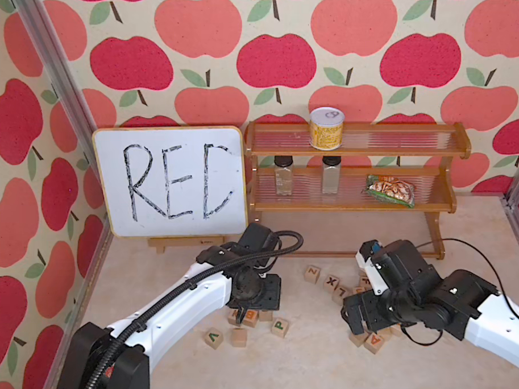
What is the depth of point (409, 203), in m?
0.94
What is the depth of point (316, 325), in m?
0.97
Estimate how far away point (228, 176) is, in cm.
100.1
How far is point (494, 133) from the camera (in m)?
1.12
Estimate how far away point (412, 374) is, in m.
0.90
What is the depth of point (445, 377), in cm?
90.0
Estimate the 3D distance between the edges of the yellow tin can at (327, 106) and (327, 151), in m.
0.10
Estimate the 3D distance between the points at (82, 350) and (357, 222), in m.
0.83
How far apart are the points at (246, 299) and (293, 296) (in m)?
0.29
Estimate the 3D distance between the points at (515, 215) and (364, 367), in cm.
70.6
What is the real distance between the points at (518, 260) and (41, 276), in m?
1.15
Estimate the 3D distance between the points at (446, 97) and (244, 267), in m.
0.73
